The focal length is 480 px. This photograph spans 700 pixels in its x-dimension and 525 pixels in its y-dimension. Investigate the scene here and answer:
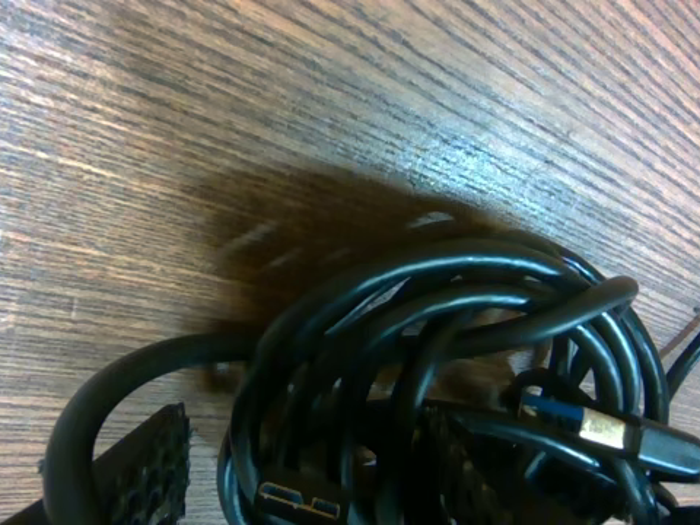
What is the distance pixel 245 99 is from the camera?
0.268 ft

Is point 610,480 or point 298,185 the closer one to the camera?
point 298,185

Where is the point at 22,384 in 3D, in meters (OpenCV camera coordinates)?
(-0.064, 0.024, 0.087)

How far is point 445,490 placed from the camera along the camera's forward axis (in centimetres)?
8.2

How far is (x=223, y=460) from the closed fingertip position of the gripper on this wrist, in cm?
2.1

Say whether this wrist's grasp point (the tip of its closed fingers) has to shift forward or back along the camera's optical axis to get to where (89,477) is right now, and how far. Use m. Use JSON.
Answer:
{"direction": "back", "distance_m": 0.035}

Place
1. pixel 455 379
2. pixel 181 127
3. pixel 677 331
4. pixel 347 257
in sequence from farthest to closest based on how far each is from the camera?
pixel 677 331 > pixel 455 379 > pixel 347 257 > pixel 181 127

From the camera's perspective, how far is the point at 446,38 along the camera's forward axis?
93mm

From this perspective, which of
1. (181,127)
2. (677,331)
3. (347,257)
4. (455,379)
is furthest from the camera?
(677,331)

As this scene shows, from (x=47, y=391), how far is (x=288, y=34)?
0.083 m

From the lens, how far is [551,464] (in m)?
0.123

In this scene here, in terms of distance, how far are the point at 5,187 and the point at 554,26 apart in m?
0.110

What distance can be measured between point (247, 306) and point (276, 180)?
2.9 centimetres

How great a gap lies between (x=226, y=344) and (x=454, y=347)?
1.81 inches

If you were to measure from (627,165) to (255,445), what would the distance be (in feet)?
0.392

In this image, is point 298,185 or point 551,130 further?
point 551,130

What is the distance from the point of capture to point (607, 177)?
0.432 feet

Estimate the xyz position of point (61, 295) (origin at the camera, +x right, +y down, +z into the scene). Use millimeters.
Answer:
(-53, 6, 83)

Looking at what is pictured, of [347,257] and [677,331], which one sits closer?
[347,257]

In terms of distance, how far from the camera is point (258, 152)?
0.285 ft

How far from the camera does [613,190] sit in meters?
0.135

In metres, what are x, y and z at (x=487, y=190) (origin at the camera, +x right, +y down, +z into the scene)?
(0.033, -0.017, 0.116)

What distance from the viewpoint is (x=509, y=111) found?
0.108 metres

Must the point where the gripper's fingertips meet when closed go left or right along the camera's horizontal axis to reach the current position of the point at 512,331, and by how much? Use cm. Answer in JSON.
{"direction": "right", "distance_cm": 4.0}

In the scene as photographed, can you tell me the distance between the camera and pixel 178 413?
0.086 meters

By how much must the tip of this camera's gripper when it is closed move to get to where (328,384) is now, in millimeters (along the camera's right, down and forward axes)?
(5, -10, -3)
